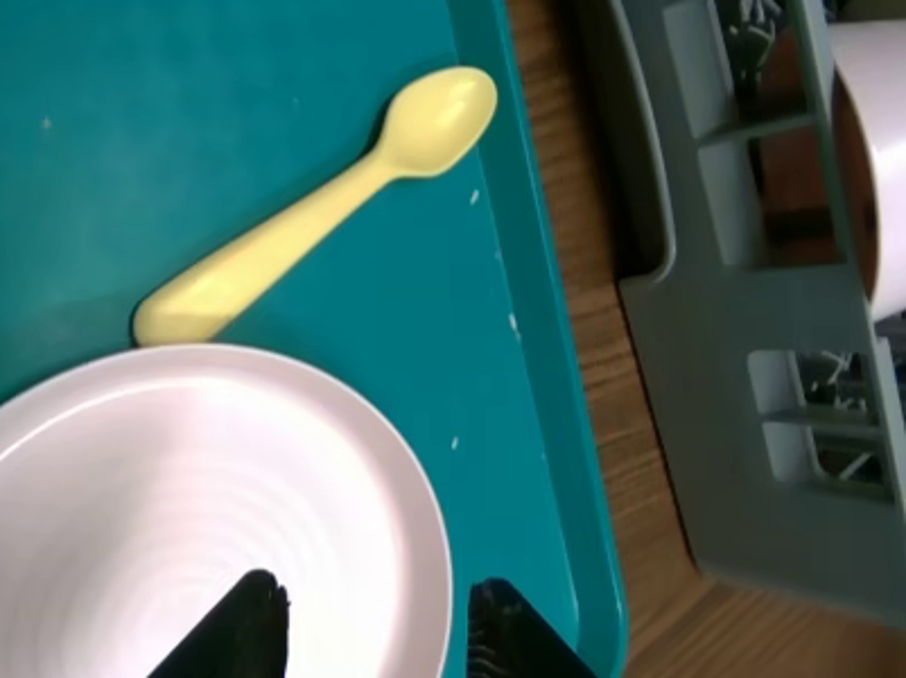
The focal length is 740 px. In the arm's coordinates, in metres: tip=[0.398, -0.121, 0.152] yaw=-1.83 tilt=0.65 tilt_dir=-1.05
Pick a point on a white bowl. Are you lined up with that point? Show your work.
White bowl: pixel (188, 466)
Where the gripper would land if lowered straight down: (144, 446)
Offset right in the image ≈ 0.013 m
Offset up in the image ≈ -0.008 m
Image right, in the arm's axes = (cos(yaw), sin(yaw)) = (cos(-1.83), sin(-1.83)) = (-0.256, -0.967)
Image up, in the arm's axes = (-sin(yaw), cos(yaw)) = (0.967, -0.256)
Move = offset right * image right + offset up * image up = 0.013 * (-0.256, -0.967) + (-0.008) * (0.967, -0.256) = (-0.011, -0.011) m
Target = tip + move = (0.398, -0.121) + (-0.011, -0.011) = (0.387, -0.132) m
Length of the move = sqrt((-0.011)^2 + (-0.011)^2) = 0.016 m
Lined up (within 0.02 m)? 0.016 < 0.02, so yes
